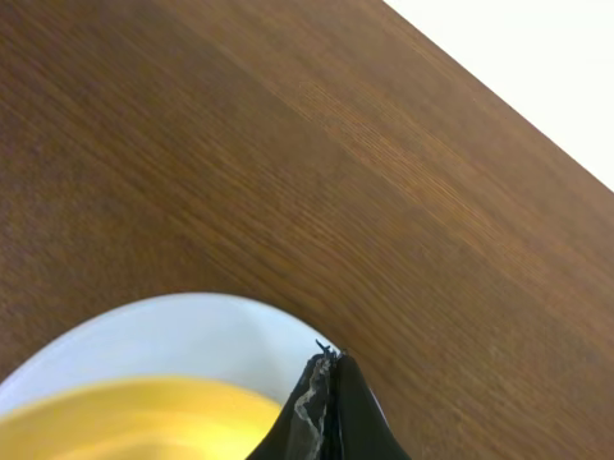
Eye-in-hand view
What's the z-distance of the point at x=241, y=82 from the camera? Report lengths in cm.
approx. 25.1 cm
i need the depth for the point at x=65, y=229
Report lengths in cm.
approx. 18.8 cm
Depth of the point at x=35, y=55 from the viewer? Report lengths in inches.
approx. 8.5 in
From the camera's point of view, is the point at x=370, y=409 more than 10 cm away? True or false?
false
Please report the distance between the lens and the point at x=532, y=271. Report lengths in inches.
approx. 10.4 in
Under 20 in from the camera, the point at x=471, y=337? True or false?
true
